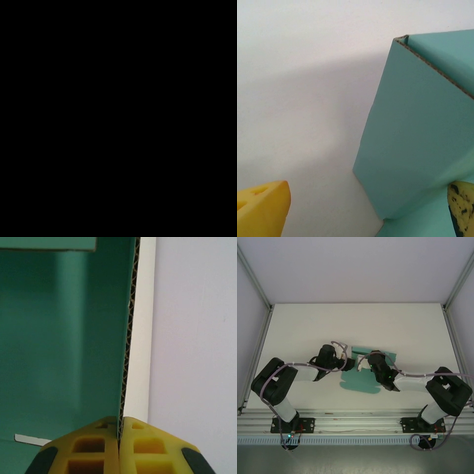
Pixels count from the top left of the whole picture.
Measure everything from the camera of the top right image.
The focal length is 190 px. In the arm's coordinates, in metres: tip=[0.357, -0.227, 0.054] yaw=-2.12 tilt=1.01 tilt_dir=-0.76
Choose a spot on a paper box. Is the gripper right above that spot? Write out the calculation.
Paper box: pixel (427, 138)
Spot straight below the gripper: (351, 200)
Gap right in the picture ≈ 0.007 m
Gap up in the picture ≈ 0.011 m
Picture right, in the arm's axes = (cos(yaw), sin(yaw)) = (cos(-2.12), sin(-2.12)) = (-0.522, -0.853)
Picture up, in the arm's axes = (-sin(yaw), cos(yaw)) = (0.853, -0.522)
Move = gap right × picture right + gap up × picture up = 0.007 × (-0.522, -0.853) + 0.011 × (0.853, -0.522) = (0.006, -0.012) m
New position = tip + move = (0.357, -0.227) + (0.006, -0.012) = (0.363, -0.239) m
Distance to move = √(0.006² + (-0.012)²) = 0.013 m
Lined up (within 0.02 m)? 0.013 < 0.02, so yes
